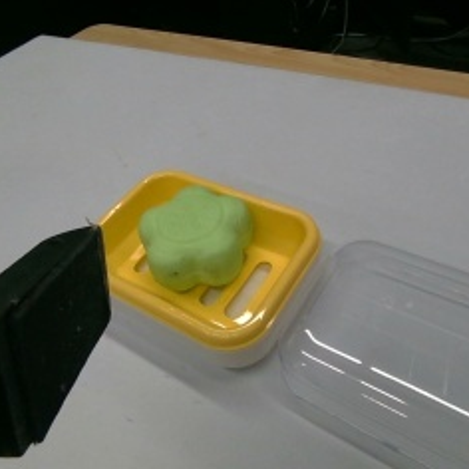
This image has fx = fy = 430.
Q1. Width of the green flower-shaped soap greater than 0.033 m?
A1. yes

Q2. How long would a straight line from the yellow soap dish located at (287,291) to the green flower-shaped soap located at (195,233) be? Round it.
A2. 0.06 m

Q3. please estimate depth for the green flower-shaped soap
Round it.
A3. 0.23 m

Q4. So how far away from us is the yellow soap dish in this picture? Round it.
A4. 0.22 m

